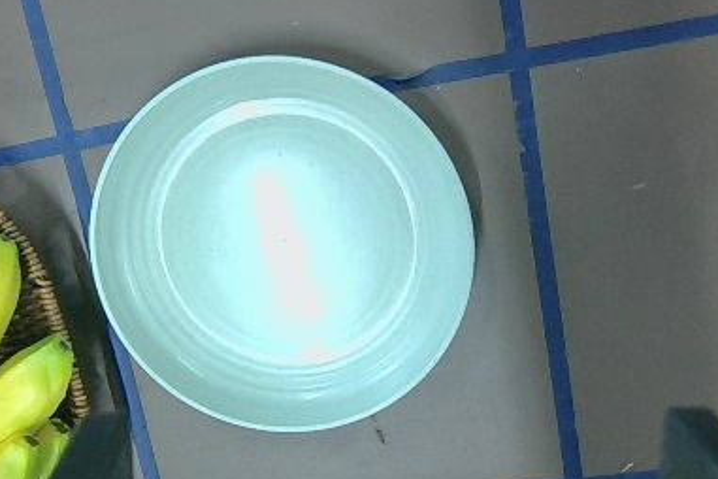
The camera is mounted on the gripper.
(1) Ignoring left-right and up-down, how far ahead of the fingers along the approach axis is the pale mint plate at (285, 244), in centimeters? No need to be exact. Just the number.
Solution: 30
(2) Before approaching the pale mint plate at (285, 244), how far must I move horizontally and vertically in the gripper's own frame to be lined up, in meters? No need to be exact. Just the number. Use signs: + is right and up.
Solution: (-0.04, -0.04)
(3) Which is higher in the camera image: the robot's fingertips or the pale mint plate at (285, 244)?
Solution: the pale mint plate at (285, 244)
